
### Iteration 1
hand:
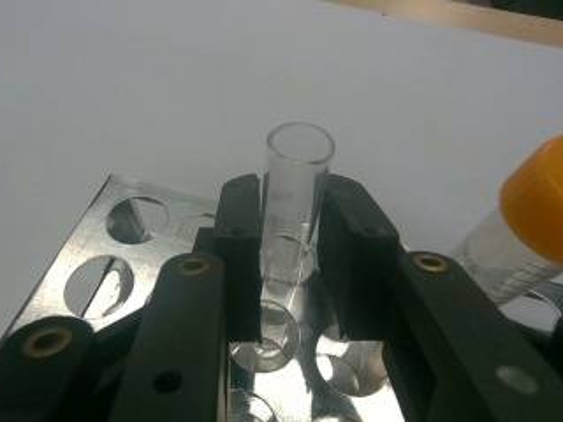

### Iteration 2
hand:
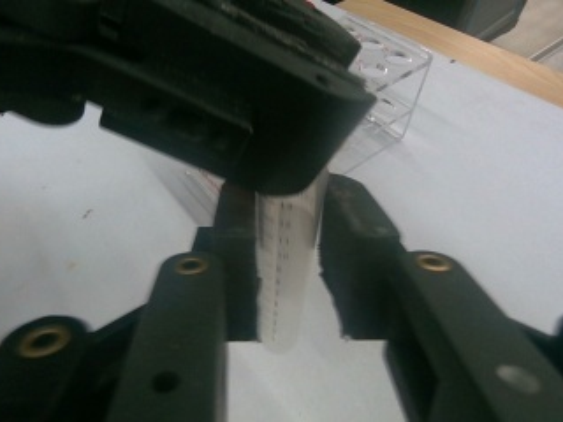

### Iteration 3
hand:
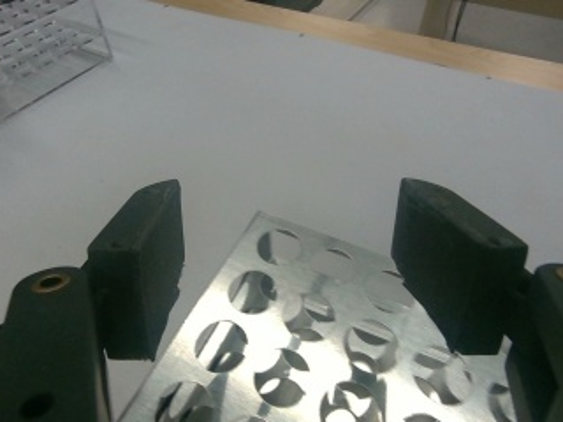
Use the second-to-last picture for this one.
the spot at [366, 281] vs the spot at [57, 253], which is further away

The spot at [57, 253]

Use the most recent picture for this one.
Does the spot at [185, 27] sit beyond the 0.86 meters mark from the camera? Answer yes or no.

No

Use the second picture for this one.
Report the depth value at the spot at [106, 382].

0.06 meters

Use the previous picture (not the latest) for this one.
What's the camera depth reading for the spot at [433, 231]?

0.25 meters

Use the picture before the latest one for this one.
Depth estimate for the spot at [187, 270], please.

0.07 meters

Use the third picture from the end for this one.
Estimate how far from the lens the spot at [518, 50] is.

0.33 meters

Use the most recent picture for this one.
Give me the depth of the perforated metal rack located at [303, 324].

0.14 meters

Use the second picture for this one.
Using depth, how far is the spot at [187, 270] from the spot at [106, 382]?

0.02 meters

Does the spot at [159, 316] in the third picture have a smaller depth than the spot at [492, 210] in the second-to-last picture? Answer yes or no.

Yes

